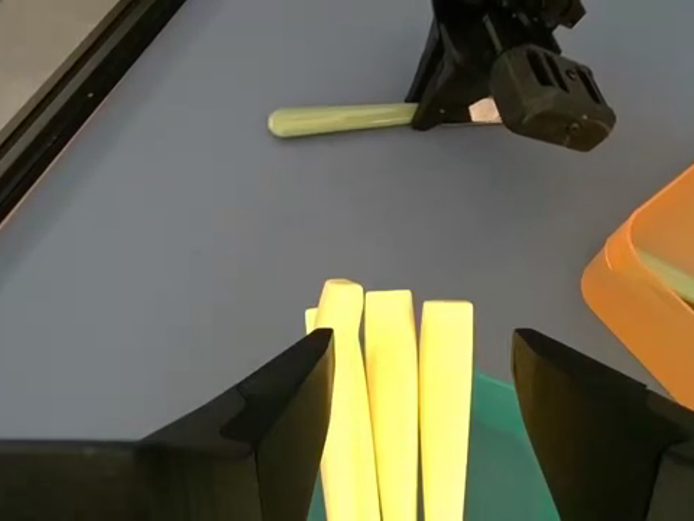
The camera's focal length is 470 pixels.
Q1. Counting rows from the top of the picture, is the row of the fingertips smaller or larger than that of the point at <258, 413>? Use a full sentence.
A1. The row number is smaller for the fingertips.

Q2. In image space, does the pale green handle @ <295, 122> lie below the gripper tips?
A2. No.

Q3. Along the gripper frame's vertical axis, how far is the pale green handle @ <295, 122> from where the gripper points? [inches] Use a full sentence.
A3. The up/down move of the end effector in its own frame that lines it up with the pale green handle @ <295, 122> is 1.6 inches up.

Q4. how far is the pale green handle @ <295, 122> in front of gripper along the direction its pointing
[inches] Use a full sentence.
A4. For the fingertips to be even with the pale green handle @ <295, 122>, the arm must advance 8.0 inches.

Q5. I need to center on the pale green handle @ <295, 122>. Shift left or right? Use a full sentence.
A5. The side of the gripper that the pale green handle @ <295, 122> is on is the left.

